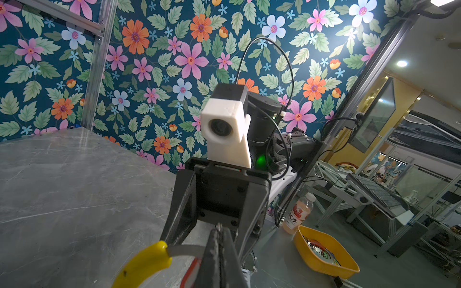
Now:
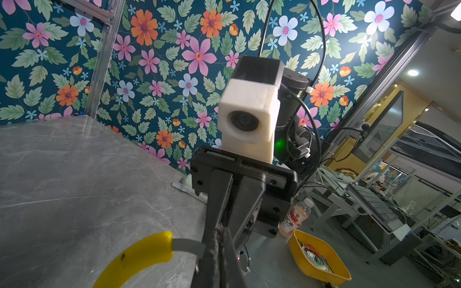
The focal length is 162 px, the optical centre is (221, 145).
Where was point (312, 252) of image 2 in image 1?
[318, 247]
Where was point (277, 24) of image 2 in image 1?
[265, 24]
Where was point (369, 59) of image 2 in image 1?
[357, 50]
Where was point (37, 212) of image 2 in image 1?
[36, 225]
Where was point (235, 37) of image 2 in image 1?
[225, 39]
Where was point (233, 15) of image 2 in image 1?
[222, 18]
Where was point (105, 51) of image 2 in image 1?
[98, 62]
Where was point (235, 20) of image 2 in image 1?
[224, 23]
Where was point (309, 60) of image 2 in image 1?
[299, 56]
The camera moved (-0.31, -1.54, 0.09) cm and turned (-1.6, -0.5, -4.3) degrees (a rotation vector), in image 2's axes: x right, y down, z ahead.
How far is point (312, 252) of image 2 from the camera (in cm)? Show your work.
In image 1: (318, 247)
Lens distortion: small, but non-square pixels can throw off triangulation
Depth by eye ≈ 72.7 cm
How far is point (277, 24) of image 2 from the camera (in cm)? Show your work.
In image 1: (265, 24)
Lens distortion: small, but non-square pixels can throw off triangulation
Depth by eye ≈ 59.2 cm
